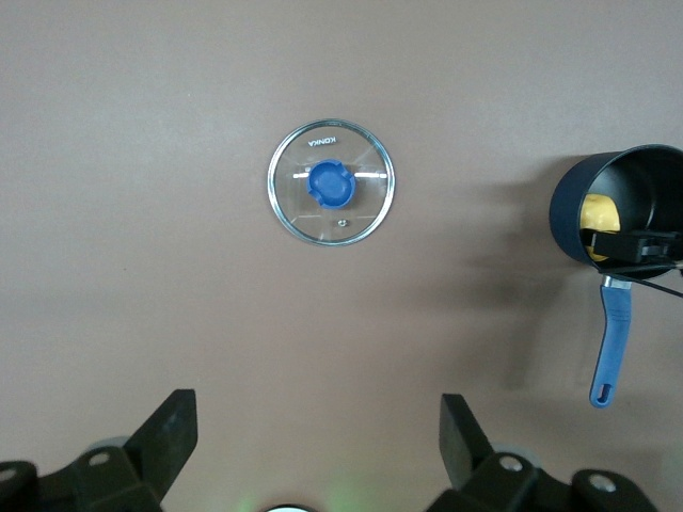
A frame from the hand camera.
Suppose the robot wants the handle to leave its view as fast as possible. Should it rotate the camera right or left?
left
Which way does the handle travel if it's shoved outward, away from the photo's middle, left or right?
right
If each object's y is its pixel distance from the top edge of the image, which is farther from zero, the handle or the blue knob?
the handle
